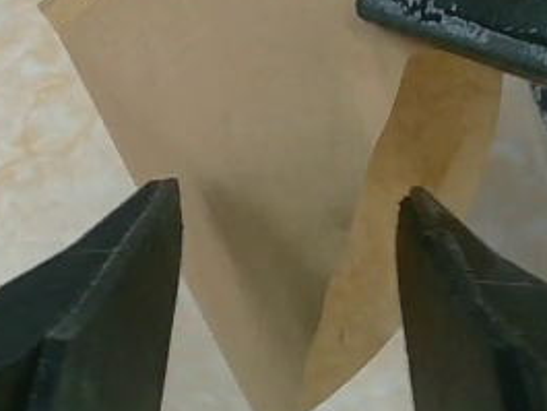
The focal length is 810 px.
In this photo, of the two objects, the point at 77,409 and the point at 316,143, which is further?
the point at 316,143

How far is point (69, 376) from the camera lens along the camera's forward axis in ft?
0.27

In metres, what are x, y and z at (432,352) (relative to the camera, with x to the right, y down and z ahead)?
(0.022, 0.020, 0.115)

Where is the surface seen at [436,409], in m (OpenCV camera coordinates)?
(0.022, 0.027, 0.112)

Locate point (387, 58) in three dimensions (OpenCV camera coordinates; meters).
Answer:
(0.018, -0.023, 0.124)

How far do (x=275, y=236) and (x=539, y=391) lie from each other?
0.08 meters

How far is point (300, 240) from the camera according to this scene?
0.14 metres

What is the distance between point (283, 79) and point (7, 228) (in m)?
0.38

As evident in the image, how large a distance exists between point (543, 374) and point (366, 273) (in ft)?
0.28

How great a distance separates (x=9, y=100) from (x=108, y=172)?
0.282ft

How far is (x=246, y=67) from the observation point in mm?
137

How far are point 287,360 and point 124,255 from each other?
59 millimetres

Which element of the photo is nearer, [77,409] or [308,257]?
[77,409]

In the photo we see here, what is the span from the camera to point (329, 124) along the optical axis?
0.13m

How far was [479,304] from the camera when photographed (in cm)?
9.2

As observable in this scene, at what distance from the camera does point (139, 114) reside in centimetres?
15.2

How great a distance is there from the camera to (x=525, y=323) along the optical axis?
0.283 ft

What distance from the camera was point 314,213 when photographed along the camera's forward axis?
0.14 m

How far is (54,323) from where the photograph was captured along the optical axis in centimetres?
8.6

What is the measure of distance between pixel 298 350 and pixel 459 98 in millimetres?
55
